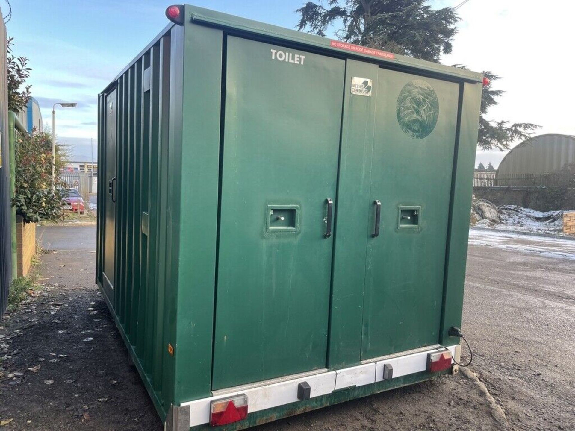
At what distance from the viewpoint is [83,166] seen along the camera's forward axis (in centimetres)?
5431

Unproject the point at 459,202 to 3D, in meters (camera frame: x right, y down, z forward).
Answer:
(1.44, -0.11, 3.73)

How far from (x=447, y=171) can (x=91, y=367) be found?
364 centimetres

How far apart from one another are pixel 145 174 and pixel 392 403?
8.88 feet

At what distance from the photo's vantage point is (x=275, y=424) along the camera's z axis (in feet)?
10.7

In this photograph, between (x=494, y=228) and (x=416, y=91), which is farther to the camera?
(x=494, y=228)

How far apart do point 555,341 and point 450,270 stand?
8.99 ft

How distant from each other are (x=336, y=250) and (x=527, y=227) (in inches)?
808

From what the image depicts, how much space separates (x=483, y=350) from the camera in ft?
16.5

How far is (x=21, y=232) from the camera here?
7.02 meters

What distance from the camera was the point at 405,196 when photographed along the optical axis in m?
3.47

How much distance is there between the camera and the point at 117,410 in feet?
11.1

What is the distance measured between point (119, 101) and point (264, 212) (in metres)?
2.49

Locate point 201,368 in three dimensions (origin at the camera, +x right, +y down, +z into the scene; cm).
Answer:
(-53, 94, 273)

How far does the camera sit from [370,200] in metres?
3.30

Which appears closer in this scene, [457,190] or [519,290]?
[457,190]

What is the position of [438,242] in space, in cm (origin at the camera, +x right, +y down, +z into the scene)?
(125, 22, 368)

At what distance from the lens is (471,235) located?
17.1 meters

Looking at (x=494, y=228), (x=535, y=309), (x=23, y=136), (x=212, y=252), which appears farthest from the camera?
(x=494, y=228)

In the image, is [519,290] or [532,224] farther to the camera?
[532,224]

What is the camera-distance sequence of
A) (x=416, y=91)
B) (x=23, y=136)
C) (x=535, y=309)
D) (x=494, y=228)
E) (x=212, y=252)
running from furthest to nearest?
(x=494, y=228)
(x=23, y=136)
(x=535, y=309)
(x=416, y=91)
(x=212, y=252)

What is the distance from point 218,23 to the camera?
2.54 m

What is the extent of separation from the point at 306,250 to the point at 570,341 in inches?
169
